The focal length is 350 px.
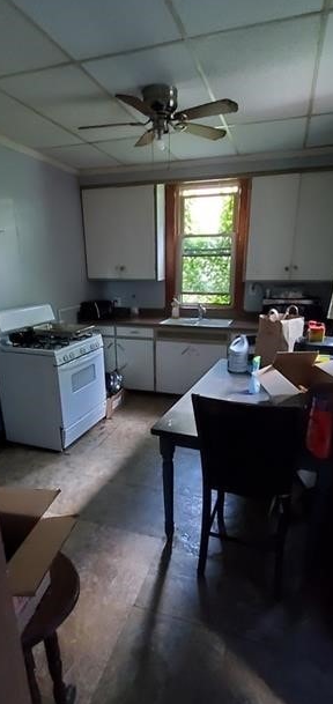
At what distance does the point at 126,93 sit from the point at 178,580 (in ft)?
9.14

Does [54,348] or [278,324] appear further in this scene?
[54,348]

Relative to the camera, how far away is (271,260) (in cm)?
367

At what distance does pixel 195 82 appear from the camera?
218 centimetres

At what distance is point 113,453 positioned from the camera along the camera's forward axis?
286cm

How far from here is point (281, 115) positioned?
265 centimetres

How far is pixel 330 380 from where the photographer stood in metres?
1.66

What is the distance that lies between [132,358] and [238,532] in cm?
236

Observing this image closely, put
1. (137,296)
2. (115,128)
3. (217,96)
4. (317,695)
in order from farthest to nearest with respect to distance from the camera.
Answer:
(137,296) > (115,128) > (217,96) > (317,695)

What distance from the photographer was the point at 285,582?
5.37 feet

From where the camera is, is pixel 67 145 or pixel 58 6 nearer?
pixel 58 6

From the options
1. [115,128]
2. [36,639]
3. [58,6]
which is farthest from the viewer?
[115,128]

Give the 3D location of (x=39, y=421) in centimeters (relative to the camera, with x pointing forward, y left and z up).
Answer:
(288, 105, -59)

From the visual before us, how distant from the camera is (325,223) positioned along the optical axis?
135 inches

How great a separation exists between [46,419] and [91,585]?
1.49 m

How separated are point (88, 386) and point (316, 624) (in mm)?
2333

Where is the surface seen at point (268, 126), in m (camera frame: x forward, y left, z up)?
(2.87, -0.79, 1.73)

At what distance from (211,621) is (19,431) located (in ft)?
7.12

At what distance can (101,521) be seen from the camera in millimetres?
2061

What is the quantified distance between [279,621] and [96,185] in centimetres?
418

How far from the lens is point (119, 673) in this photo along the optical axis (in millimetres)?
1257

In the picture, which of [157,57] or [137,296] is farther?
[137,296]

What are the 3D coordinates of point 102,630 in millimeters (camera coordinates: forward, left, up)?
(1420, 274, -1188)
